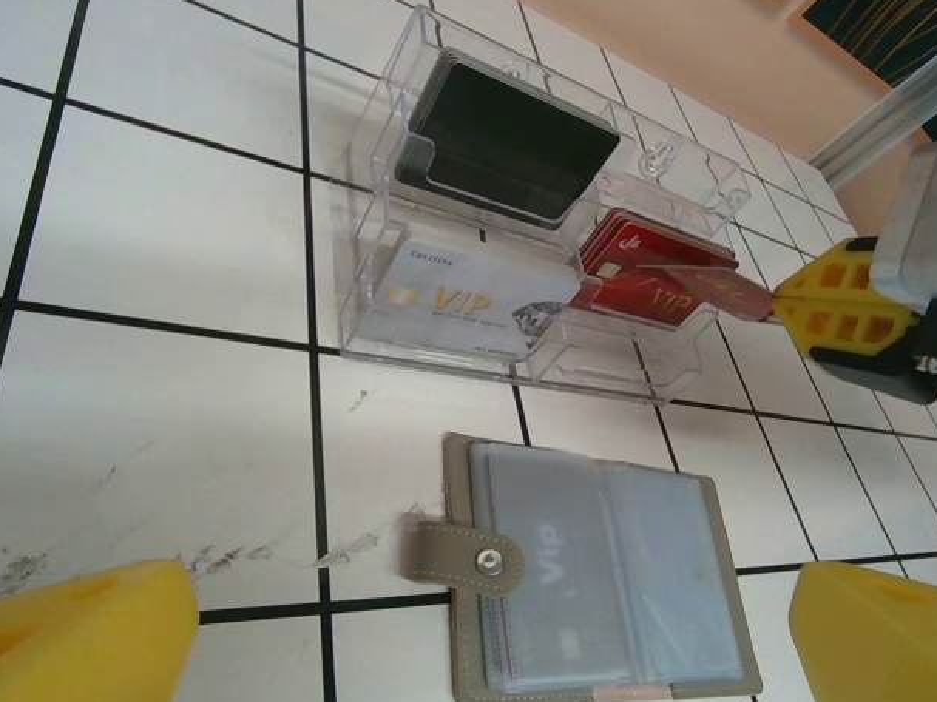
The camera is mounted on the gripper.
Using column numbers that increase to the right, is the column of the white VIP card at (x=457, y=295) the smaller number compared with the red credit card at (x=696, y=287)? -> Yes
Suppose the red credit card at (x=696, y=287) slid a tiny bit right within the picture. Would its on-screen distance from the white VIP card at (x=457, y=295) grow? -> Yes
